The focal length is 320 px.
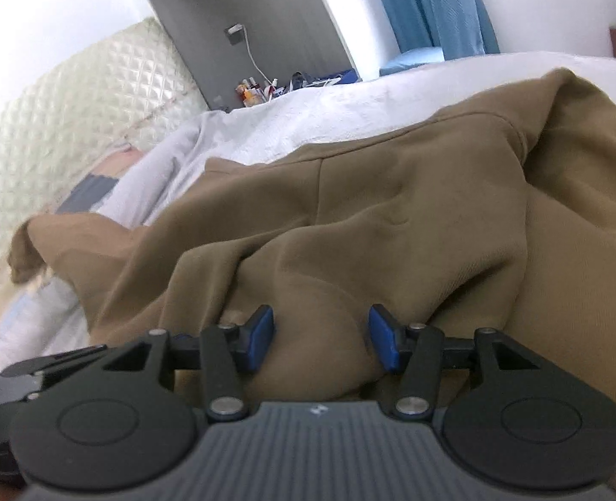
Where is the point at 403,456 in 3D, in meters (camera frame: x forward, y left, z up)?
(0.045, -0.016, -0.036)

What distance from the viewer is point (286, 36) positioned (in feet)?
4.031

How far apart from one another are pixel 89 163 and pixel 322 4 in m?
1.105

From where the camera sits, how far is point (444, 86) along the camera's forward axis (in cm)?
40.4

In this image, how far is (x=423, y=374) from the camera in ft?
0.222

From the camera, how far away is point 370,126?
1.314 ft

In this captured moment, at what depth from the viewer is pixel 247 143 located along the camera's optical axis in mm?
586

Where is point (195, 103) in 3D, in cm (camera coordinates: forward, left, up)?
(115.5, 47.5, 60.2)

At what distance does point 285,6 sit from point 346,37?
31.9 centimetres

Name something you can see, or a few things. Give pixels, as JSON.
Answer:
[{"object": "padded headboard", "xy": [39, 124]}]

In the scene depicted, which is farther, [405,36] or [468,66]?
[405,36]

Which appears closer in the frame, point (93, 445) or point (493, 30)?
point (93, 445)

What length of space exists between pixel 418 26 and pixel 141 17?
63.10 inches

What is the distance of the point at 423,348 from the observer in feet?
0.265

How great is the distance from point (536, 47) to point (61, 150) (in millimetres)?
2416

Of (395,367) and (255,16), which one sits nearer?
(395,367)

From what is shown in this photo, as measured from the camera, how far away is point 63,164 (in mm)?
755

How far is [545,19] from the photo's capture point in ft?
3.538
